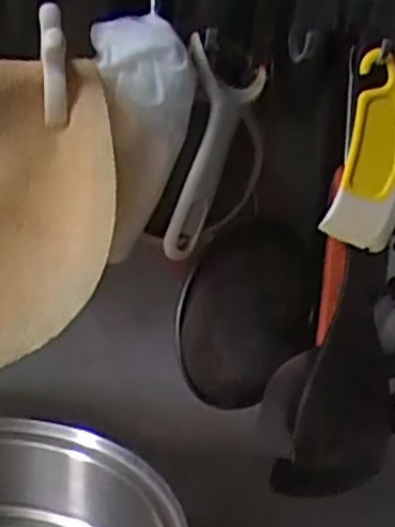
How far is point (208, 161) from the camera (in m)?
0.489
